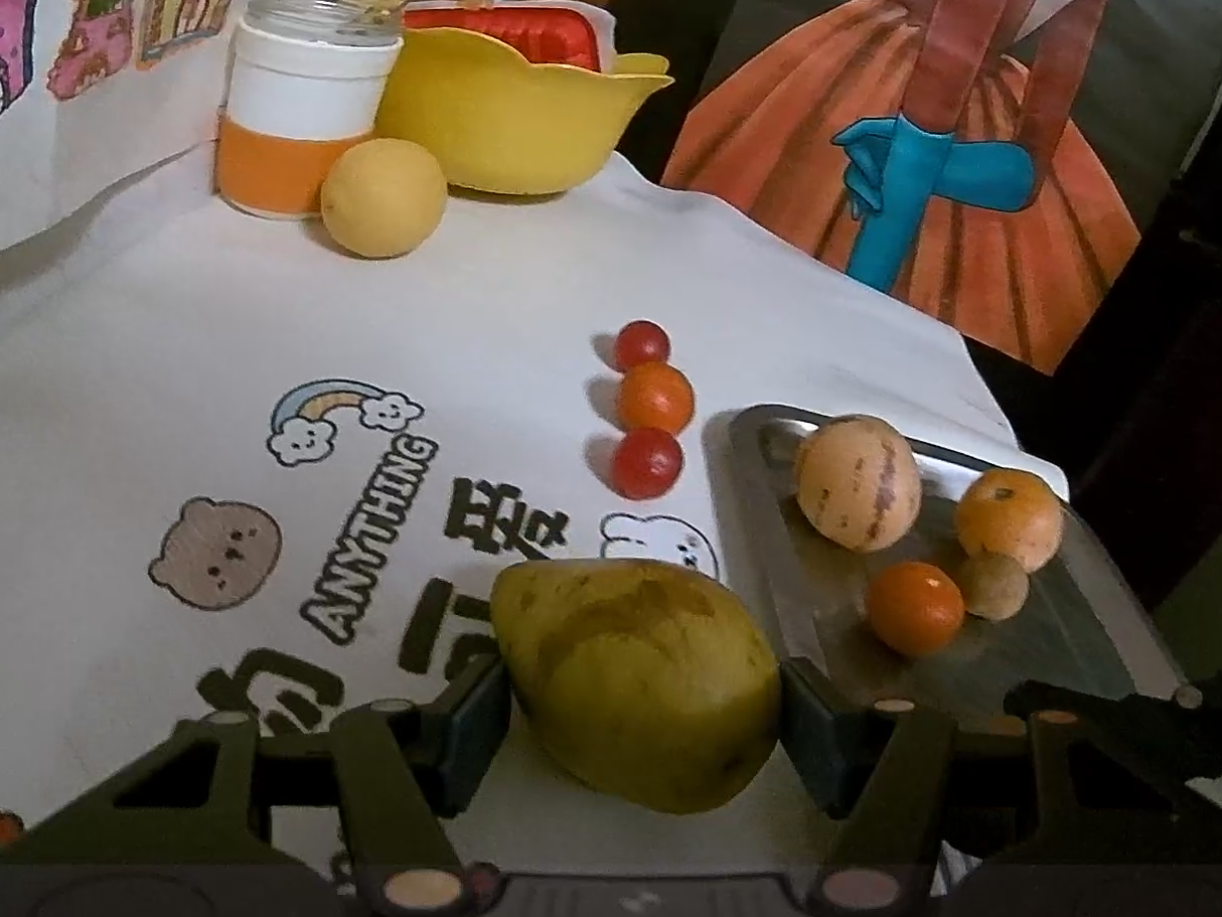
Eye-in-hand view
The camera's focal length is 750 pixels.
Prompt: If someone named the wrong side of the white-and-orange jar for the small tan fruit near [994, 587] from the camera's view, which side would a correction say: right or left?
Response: right

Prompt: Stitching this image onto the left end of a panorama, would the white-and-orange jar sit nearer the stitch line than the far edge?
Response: no

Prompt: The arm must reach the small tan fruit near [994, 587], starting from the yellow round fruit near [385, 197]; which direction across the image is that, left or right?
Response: right

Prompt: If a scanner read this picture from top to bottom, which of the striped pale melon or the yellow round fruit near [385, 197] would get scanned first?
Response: the yellow round fruit

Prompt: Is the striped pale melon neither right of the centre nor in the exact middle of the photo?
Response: no

